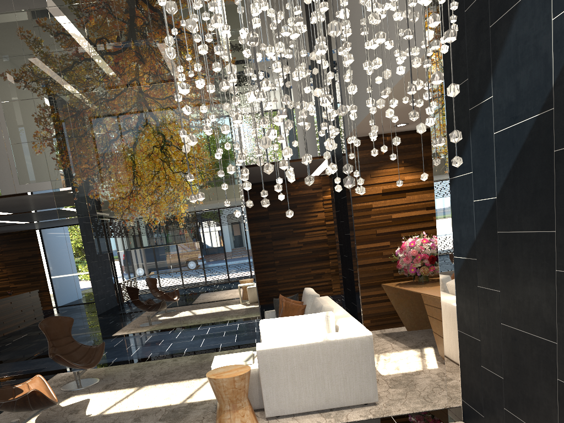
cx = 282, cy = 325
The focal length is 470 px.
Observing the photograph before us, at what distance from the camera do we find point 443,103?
10.9 feet

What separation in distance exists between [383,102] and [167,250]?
6.32 meters

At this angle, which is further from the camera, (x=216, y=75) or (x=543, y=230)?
(x=216, y=75)

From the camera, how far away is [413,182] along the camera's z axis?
682 cm

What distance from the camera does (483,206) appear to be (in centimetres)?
295

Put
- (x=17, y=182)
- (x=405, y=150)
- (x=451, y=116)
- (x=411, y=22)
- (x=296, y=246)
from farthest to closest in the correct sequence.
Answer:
(x=296, y=246) → (x=17, y=182) → (x=405, y=150) → (x=411, y=22) → (x=451, y=116)

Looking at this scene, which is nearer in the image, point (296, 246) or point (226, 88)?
point (226, 88)

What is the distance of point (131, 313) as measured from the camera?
27.2 ft

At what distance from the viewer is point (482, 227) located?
301 cm

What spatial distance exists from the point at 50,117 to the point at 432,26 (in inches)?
263

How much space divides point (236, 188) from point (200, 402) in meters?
3.58

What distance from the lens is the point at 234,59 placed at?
679 centimetres

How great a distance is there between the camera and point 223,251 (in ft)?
26.9

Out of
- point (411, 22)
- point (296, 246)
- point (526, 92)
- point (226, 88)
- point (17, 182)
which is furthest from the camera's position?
point (296, 246)

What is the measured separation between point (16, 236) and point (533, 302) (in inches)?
692

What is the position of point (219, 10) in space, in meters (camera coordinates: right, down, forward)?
(-0.88, -4.43, 6.66)

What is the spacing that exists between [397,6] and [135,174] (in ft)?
18.5

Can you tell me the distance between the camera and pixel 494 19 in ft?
8.38

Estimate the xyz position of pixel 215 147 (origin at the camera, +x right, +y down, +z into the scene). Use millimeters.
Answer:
(-987, -2628, 7001)

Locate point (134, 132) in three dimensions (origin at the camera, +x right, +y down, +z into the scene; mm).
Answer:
(-2141, -2806, 6900)

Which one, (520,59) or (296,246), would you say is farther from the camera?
(296,246)

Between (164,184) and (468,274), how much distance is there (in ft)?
16.9

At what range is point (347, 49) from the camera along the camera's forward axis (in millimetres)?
1658
